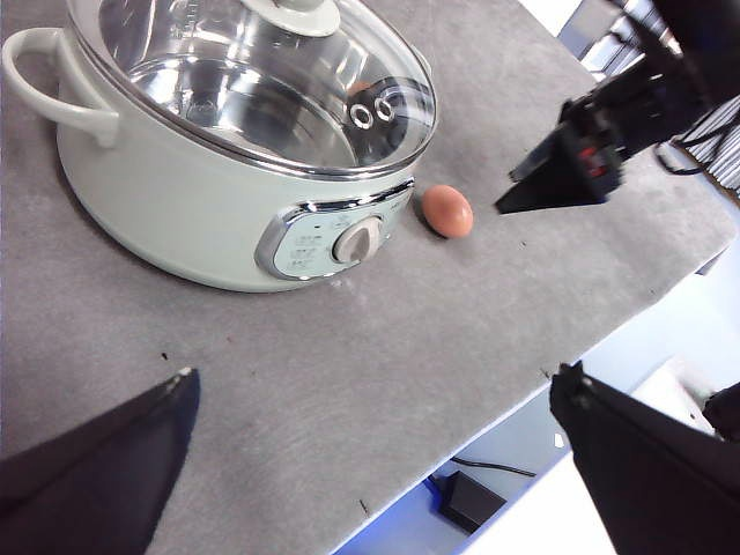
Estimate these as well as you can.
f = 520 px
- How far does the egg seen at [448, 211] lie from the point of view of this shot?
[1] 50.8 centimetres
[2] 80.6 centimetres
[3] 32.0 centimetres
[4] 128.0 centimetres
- [1]
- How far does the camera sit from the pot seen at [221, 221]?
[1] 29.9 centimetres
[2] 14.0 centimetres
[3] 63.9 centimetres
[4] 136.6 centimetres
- [1]
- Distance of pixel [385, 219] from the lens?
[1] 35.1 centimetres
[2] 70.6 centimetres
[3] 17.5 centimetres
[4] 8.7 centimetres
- [1]
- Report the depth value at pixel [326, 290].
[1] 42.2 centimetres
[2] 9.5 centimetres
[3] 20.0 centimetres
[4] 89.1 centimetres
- [1]
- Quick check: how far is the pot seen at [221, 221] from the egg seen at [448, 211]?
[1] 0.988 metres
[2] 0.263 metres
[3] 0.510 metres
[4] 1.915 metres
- [2]
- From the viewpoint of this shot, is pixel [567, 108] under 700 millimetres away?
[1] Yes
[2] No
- [1]
